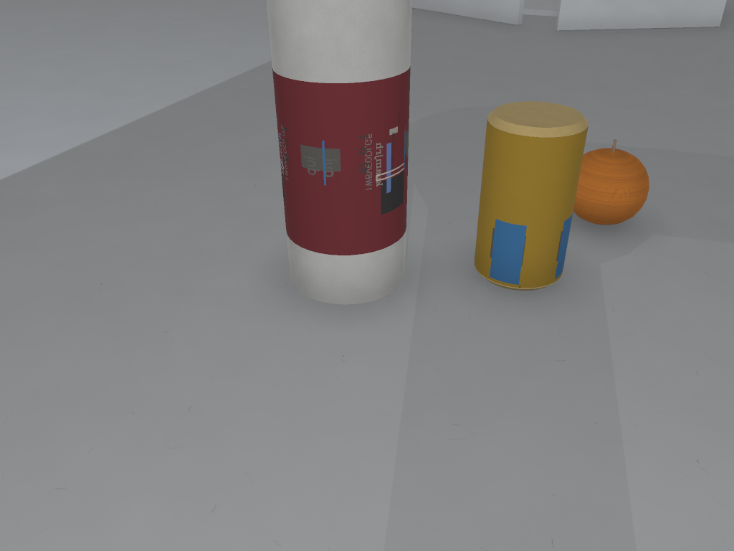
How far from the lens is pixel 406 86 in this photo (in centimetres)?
39.8

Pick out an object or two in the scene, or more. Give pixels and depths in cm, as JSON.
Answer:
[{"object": "can", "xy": [528, 193], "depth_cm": 42.0}]

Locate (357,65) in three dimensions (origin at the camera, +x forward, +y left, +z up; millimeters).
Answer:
(366, 6, 121)

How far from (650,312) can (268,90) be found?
2.203 feet

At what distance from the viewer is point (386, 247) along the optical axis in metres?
0.439

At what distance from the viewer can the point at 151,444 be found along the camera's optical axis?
33.8 centimetres

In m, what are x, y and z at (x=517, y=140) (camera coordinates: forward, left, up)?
(0.406, -0.096, 0.086)

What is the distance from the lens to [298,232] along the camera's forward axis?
0.436 m

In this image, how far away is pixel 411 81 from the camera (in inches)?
38.13

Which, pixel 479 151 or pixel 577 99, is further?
pixel 577 99

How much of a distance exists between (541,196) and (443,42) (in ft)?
2.886

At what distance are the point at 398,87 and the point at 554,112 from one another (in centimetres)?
11.3

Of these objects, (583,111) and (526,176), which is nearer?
(526,176)

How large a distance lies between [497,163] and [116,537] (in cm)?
31.0

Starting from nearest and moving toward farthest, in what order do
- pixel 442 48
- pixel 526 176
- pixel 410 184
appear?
pixel 526 176 → pixel 410 184 → pixel 442 48

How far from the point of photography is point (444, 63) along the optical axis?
106.5 centimetres

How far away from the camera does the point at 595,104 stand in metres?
0.858

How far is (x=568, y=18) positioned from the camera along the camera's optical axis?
127.5 cm
